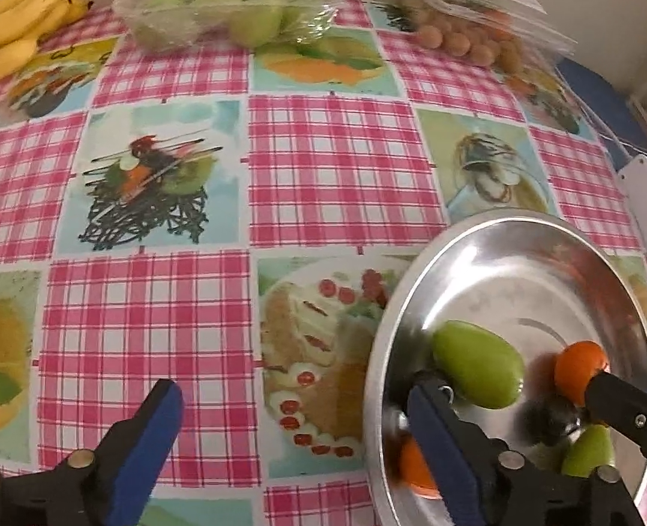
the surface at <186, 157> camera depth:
0.216 metres.
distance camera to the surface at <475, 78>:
0.304 metres.
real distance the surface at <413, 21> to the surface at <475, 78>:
0.090 metres.
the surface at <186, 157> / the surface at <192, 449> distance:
0.171 metres.
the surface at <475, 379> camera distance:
0.160 metres.
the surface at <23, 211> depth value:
0.182 metres.
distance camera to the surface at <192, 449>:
0.151 metres.
